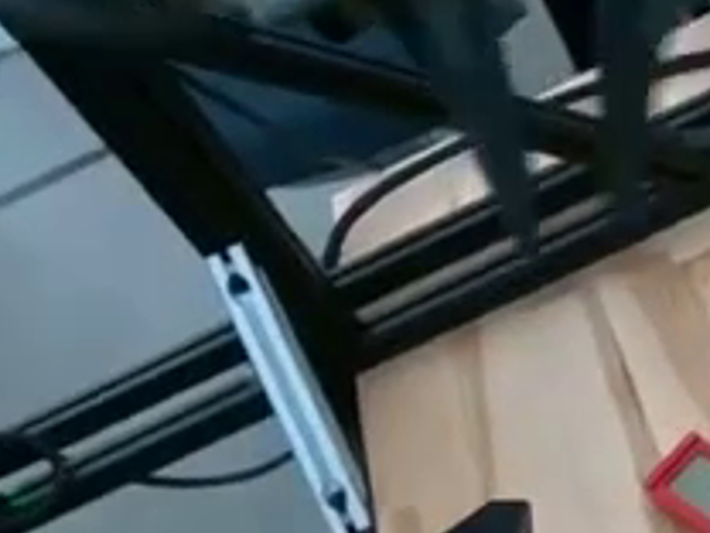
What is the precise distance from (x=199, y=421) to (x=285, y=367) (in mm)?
106

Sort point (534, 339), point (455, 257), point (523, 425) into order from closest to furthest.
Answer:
point (523, 425) < point (534, 339) < point (455, 257)

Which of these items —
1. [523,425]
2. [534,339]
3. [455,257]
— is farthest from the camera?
[455,257]

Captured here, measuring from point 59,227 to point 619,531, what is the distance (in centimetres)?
283.3

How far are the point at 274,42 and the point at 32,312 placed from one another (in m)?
2.501

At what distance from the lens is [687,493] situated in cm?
45.3

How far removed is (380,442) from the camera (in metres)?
0.596

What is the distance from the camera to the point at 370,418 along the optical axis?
0.614 meters

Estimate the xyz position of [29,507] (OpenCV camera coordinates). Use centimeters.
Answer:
(-18.0, 13.9, 68.8)

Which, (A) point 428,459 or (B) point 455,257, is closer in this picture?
(A) point 428,459

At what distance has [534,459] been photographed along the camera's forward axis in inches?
20.79

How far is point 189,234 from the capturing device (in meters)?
0.583

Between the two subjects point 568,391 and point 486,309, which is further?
point 486,309

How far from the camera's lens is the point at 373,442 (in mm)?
599

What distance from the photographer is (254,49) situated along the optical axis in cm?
52.5

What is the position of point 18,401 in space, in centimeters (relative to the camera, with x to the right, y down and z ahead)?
(-70.4, 30.2, 265.2)

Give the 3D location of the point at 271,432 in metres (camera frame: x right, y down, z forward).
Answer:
(-0.044, 0.094, 0.652)

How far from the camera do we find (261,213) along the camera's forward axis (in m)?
0.585

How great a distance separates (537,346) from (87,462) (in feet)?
0.897

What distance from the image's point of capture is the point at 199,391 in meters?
0.693

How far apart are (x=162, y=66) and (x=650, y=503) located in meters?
0.292

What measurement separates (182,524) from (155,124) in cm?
171.5
